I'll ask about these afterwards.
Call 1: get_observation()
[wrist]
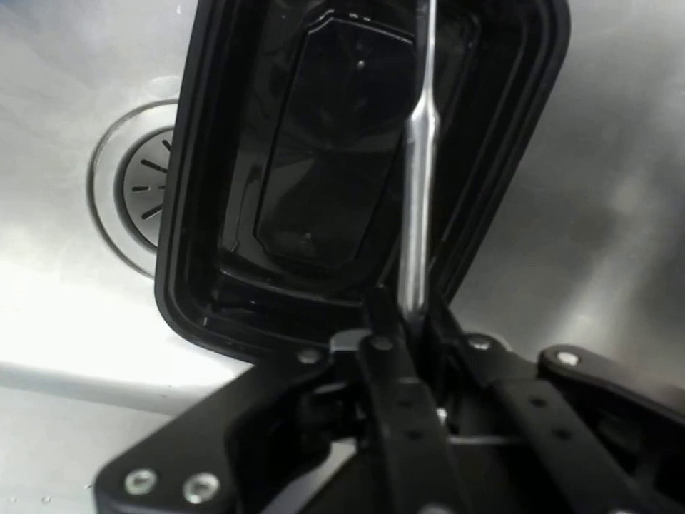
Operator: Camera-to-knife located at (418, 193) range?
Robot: Approximately 0.153 m
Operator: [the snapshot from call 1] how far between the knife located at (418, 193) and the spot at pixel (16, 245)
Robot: Approximately 0.256 m
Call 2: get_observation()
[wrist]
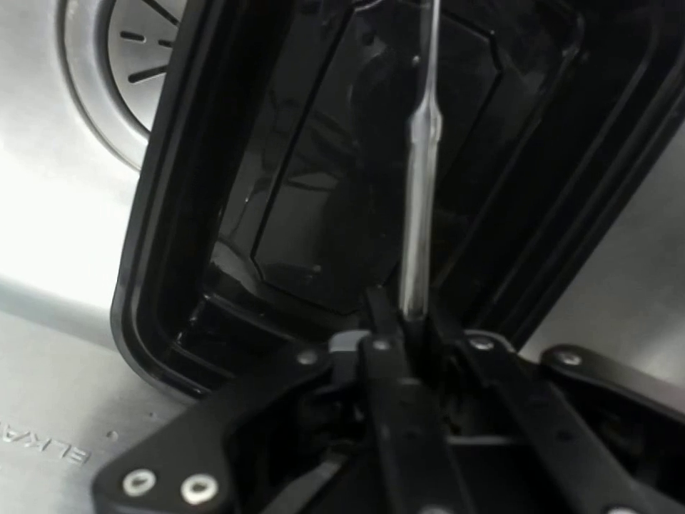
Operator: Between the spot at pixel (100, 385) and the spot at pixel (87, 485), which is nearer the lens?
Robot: The spot at pixel (87, 485)
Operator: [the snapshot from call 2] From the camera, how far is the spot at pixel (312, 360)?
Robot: Approximately 0.119 m
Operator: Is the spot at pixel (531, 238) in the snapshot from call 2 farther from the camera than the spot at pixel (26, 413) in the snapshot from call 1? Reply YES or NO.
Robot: NO
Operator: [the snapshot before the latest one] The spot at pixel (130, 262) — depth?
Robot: Approximately 0.306 m
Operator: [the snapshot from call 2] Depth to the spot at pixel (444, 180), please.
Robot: Approximately 0.214 m
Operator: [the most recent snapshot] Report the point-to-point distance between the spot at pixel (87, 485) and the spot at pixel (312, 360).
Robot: Approximately 0.135 m
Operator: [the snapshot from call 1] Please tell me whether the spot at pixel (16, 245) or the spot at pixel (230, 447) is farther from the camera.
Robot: The spot at pixel (16, 245)
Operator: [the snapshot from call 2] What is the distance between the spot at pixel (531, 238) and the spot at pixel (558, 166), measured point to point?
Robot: Approximately 0.026 m
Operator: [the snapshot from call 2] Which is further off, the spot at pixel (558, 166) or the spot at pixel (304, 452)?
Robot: The spot at pixel (558, 166)
